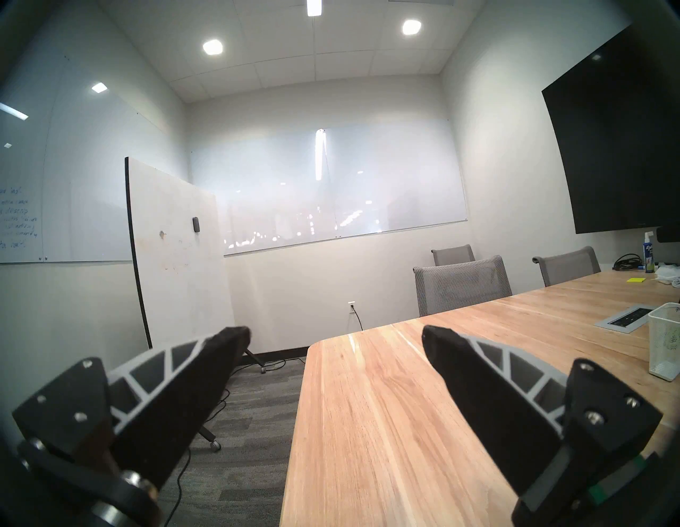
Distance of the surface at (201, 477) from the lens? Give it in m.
It's about 1.140 m away.
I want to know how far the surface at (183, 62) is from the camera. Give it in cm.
Somewhere near 202.4 cm.
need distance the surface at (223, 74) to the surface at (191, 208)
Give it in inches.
My estimate is 59.2 in.
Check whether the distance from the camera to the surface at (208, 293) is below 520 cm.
yep
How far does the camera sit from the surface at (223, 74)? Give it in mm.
About 2337 mm from the camera.
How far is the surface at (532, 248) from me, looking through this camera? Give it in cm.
194.1 cm or so.
